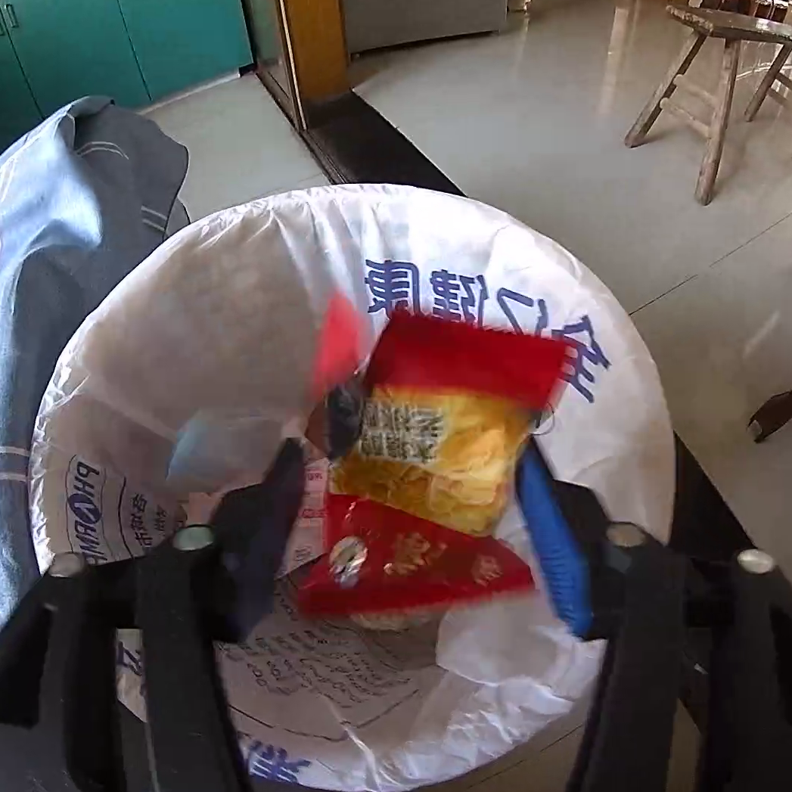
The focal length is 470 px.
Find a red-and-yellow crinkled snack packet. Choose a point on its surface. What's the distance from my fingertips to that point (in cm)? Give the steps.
Where the fingertips would meet: pixel (416, 458), depth ≈ 12.9 cm
Red-and-yellow crinkled snack packet: pixel (455, 393), depth ≈ 12.4 cm
Forward = object depth - fingertip depth = 12.4 - 12.9 = -0.5 cm
Right of the fingertips ≈ 1.0 cm
Down from the fingertips ≈ -1.9 cm
Straight-line distance = √(forward² + right² + down²) = √((-0.5)² + 1.0² + (-1.9)²) = 2.2 cm
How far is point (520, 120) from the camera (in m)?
1.23
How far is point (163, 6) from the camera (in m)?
1.16
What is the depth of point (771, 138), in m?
1.25
